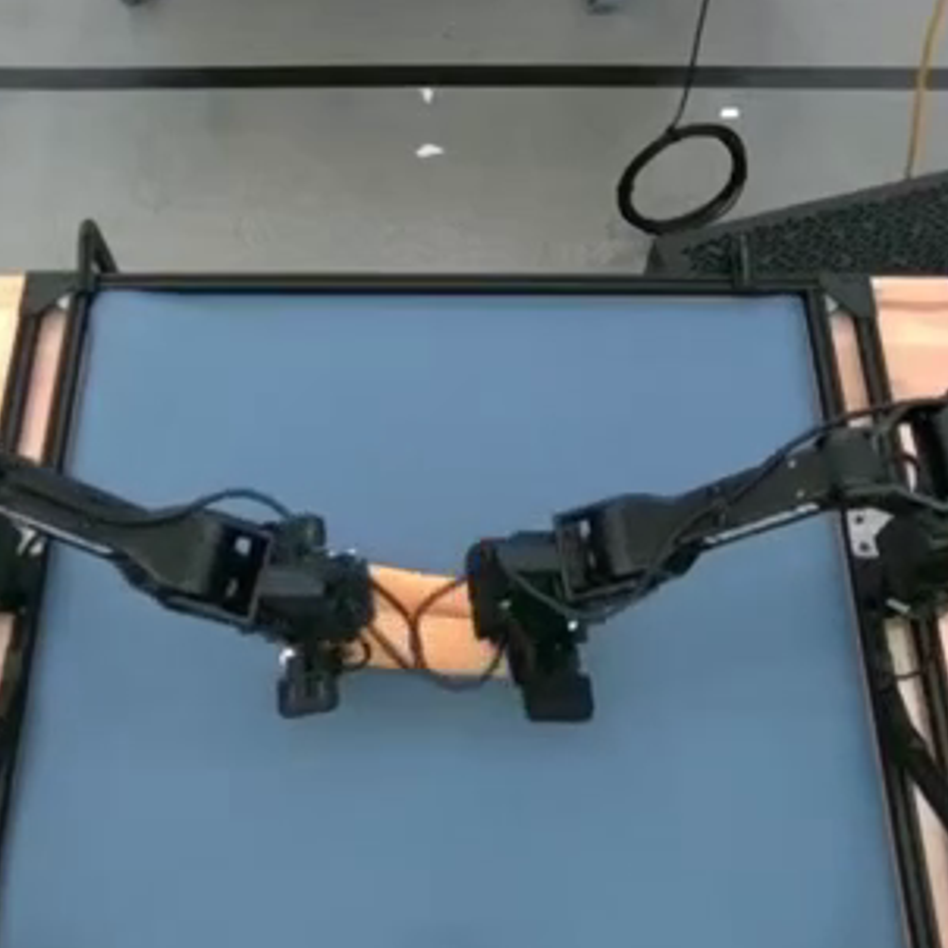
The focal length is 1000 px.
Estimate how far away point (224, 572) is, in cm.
76.4
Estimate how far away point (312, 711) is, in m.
0.862
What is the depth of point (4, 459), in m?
0.685
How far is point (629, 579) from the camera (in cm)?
76.8
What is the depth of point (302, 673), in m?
0.878
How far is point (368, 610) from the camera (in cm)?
86.0
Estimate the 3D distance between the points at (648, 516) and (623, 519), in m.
0.021
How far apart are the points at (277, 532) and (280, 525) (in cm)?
0.7
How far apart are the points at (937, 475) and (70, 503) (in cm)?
60.2
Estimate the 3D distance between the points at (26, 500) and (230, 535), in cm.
15.3
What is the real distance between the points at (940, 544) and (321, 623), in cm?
50.5
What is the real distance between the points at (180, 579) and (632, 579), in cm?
34.1
